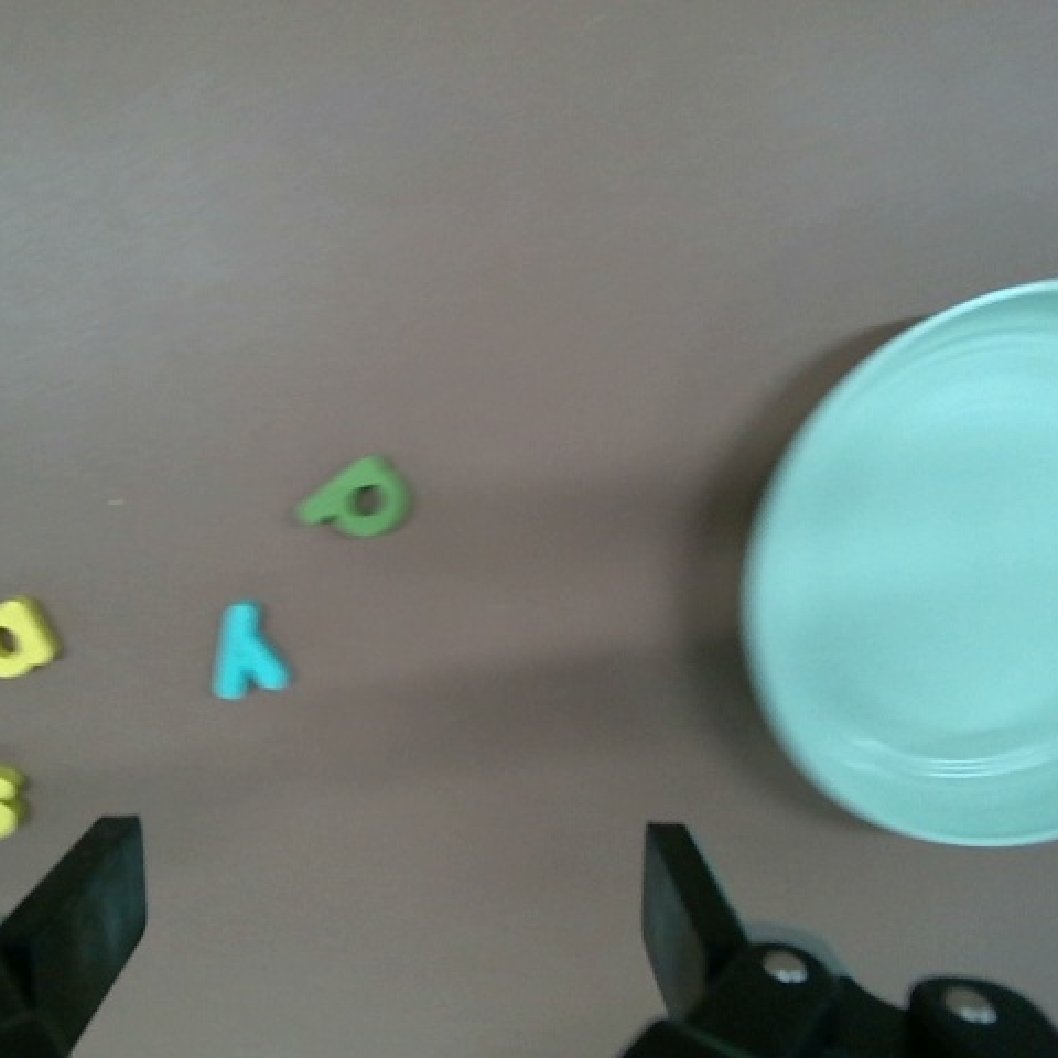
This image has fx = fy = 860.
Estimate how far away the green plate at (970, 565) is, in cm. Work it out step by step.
Actual size ≈ 19.0 cm
Edge pixels: (949, 309), (949, 843)
Size in pixels = 843 - 309 = 534 px
Distance from the camera = focal length * actual size / size in pixels = 860 * 19.0 / 534 = 30.6 cm
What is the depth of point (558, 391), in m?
0.291
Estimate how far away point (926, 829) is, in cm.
30.9
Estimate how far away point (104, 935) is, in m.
0.133
